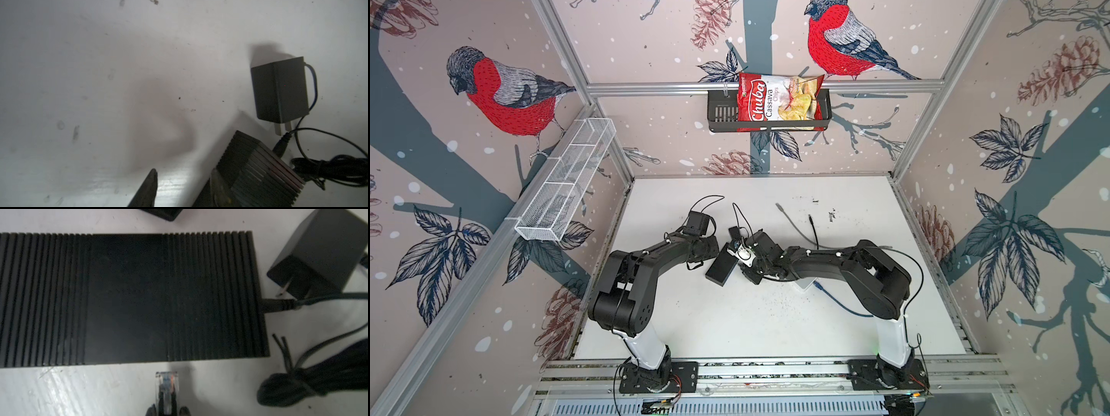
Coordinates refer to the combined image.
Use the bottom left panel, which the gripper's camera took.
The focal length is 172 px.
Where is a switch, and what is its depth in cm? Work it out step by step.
Pixel: (120, 300)
Opposite edges: (115, 234), (119, 363)
Size in pixels = √((119 - 115)² + (363 - 234)²) = 129 px
Actual size ≈ 8.2 cm
Depth = focal length · actual size / size in pixels = 172 · 8.2 / 129 = 10.9 cm
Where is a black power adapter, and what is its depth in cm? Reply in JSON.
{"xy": [320, 246], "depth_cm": 9.9}
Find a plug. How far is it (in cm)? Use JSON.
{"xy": [166, 387], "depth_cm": 8.9}
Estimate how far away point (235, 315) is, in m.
0.110
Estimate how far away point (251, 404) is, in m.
0.103
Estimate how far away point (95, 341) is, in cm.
10.4
